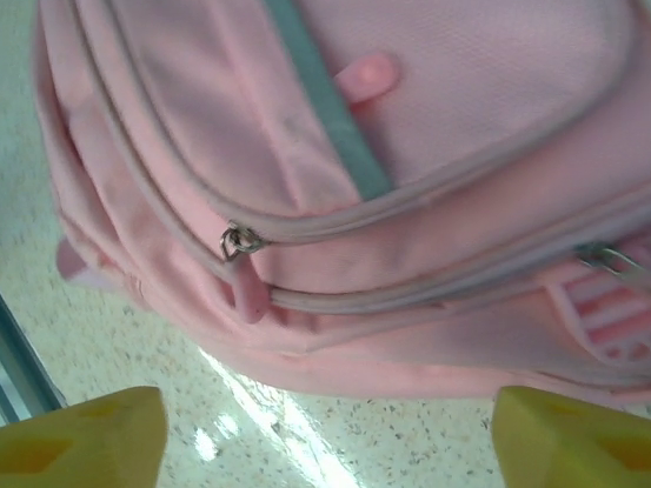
Operator: Tell me the distance from the viewpoint to the spot at pixel [462, 466].
A: 11.8 centimeters
B: 36.1 centimeters
C: 20.6 centimeters
Robot: C
Operator: Relative to the camera, is the spot at pixel [134, 405] farther off than the spot at pixel [212, 53]?
A: No
B: Yes
Robot: A
Operator: Compute the depth of the spot at pixel [544, 229] in camera coordinates.
A: 37.2 centimeters
B: 23.5 centimeters
C: 58.9 centimeters
D: 14.8 centimeters
Robot: D
Operator: what is distance of the spot at pixel [597, 392] to the camera
A: 17.9 centimeters
B: 6.0 centimeters
C: 10.4 centimeters
Robot: A
Operator: what depth is the spot at pixel [371, 282] at
A: 7.3 centimeters
B: 16.0 centimeters
Robot: B
Operator: At what distance from the camera does the spot at pixel [512, 354] appear?
A: 10.2 centimeters
B: 6.5 centimeters
C: 16.2 centimeters
D: 4.1 centimeters
Robot: C
Operator: What's the length of the vector from the spot at pixel [212, 53] to the spot at pixel [134, 405]?
A: 19.7 centimeters
B: 11.3 centimeters
Robot: B
